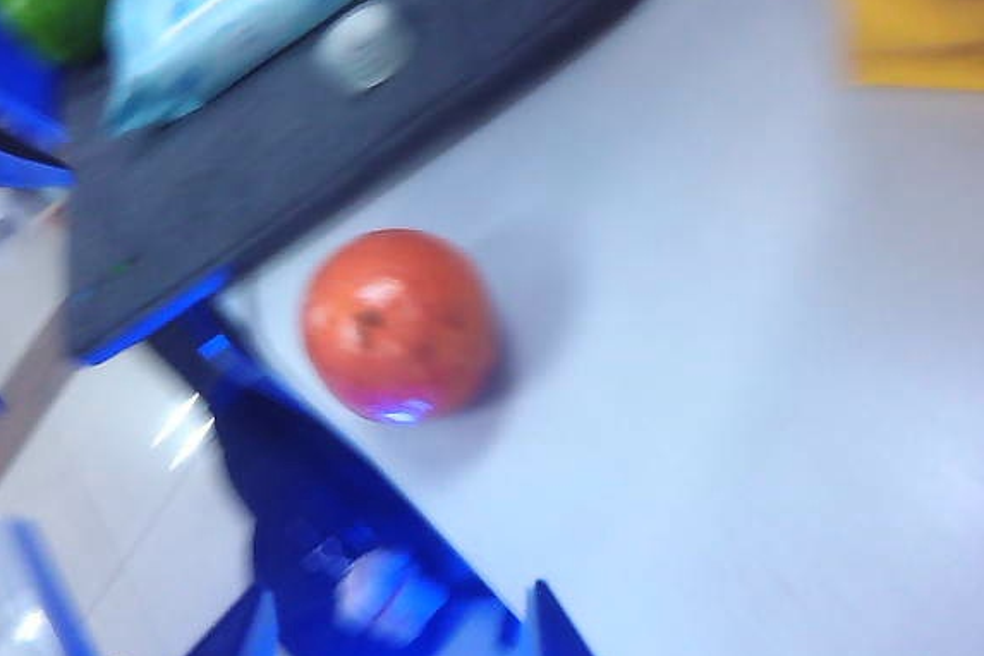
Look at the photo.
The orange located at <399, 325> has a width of seven centimetres.
